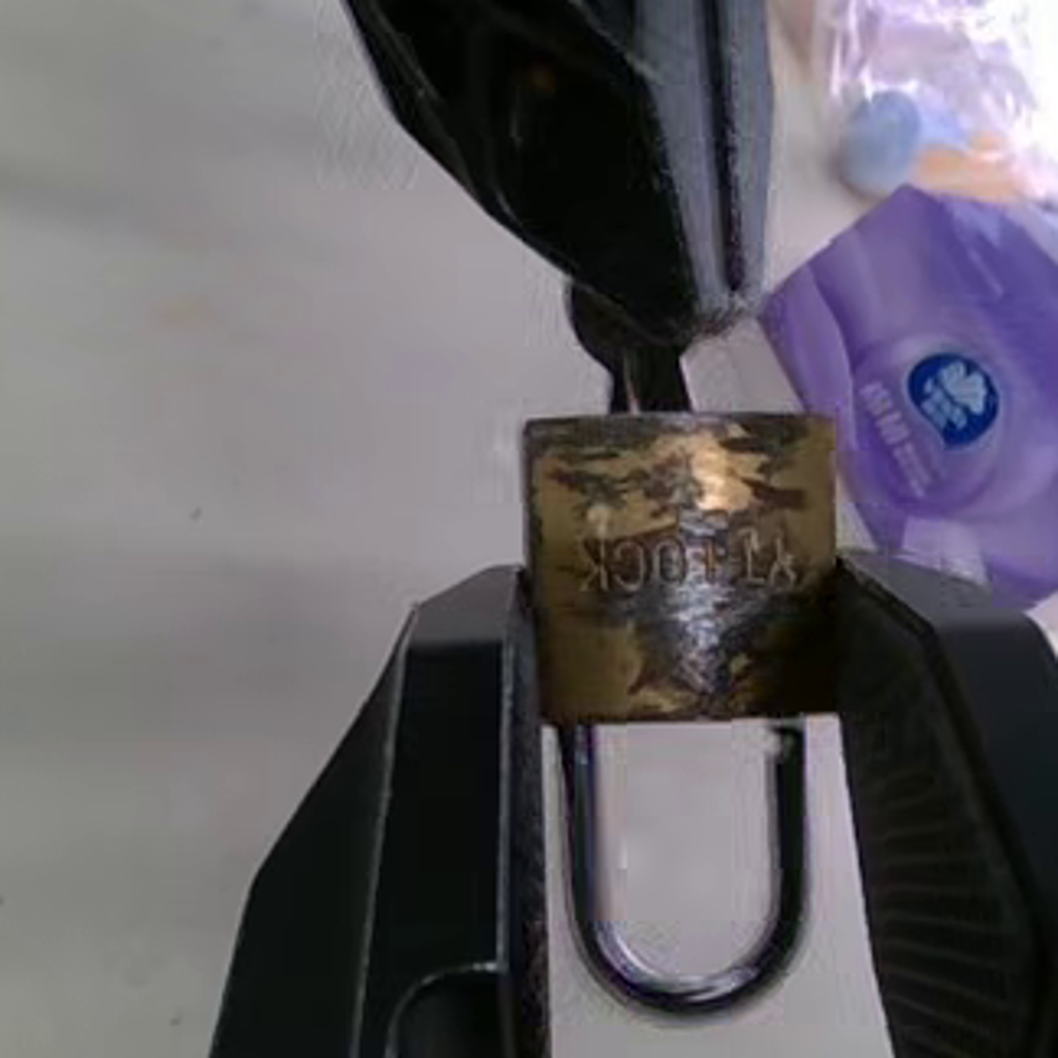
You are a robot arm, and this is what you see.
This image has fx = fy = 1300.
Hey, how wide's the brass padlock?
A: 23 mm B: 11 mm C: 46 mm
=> A: 23 mm
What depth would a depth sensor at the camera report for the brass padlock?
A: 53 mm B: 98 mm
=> B: 98 mm
